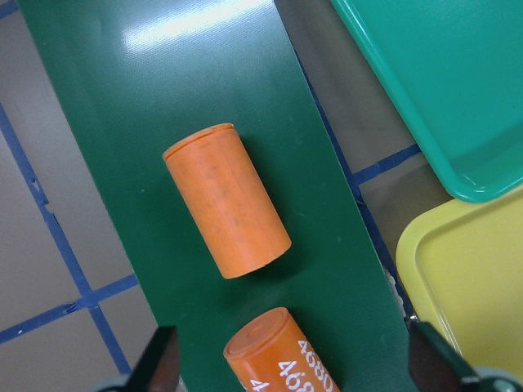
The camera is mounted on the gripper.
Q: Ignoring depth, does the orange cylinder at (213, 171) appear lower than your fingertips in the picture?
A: No.
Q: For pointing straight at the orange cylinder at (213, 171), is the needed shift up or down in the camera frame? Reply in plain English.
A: In the picture, up.
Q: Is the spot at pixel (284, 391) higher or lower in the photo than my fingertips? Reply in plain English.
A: The spot at pixel (284, 391) is lower in the photo.
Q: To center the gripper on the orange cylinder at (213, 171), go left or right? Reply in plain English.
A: My answer: left.
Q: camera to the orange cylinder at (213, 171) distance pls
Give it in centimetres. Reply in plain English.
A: 21.2 cm or so.
